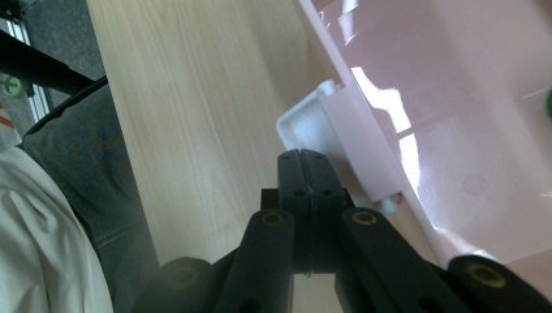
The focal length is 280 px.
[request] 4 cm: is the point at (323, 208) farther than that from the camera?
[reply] yep
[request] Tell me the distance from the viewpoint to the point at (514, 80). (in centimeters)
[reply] 17.3 cm
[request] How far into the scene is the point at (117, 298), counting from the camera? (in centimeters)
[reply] 32.7 cm
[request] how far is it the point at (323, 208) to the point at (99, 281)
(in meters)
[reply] 0.347 m
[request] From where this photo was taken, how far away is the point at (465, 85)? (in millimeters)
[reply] 180 mm
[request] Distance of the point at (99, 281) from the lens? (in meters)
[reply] 0.323 m
